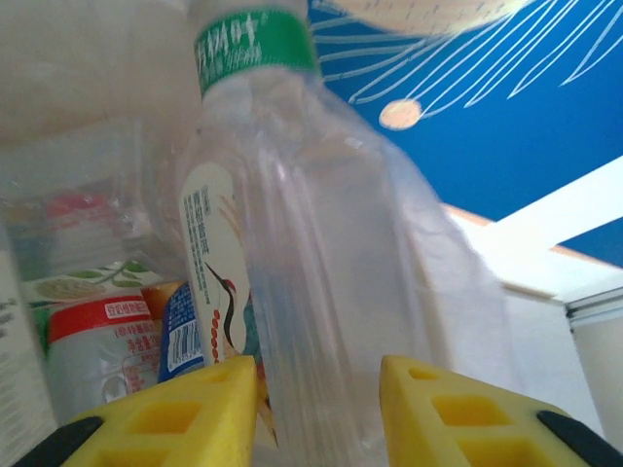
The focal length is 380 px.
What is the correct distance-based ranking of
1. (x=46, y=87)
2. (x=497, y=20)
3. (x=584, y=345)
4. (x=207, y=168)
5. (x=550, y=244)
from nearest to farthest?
(x=207, y=168) → (x=46, y=87) → (x=497, y=20) → (x=550, y=244) → (x=584, y=345)

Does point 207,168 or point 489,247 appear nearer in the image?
point 207,168

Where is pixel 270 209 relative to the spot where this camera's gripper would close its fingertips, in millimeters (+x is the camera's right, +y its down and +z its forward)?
(-13, -41, 10)

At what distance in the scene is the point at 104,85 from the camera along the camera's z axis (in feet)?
0.62

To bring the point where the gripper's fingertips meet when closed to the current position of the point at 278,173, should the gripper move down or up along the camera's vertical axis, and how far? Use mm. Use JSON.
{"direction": "up", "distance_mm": 51}

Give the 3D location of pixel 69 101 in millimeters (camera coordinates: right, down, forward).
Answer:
(-124, -67, 194)

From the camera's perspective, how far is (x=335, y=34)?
0.27m

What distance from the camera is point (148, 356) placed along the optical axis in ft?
0.58

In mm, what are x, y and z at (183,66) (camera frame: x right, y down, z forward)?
(-61, -79, 180)

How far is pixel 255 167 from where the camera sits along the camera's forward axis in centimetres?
10.5

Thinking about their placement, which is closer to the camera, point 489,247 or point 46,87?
point 46,87

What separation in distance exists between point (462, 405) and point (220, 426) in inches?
1.72

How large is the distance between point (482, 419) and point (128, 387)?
0.15m

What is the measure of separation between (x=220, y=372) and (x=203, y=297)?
30 millimetres

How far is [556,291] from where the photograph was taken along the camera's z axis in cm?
70.5

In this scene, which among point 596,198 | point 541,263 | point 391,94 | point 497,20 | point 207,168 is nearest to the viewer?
point 207,168

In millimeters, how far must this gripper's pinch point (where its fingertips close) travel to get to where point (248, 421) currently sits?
19

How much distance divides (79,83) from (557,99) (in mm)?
348

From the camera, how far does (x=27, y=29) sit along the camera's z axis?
0.16 metres

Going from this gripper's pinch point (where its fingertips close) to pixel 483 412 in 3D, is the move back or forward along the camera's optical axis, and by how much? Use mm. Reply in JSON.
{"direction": "back", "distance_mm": 24}

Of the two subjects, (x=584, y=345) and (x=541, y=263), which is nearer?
(x=541, y=263)

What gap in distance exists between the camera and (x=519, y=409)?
64 mm

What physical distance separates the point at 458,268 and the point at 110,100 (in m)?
0.19

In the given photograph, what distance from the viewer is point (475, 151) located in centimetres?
37.3

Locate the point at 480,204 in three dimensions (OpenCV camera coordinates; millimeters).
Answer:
(201, -34, 455)

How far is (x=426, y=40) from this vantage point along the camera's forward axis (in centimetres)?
27.2
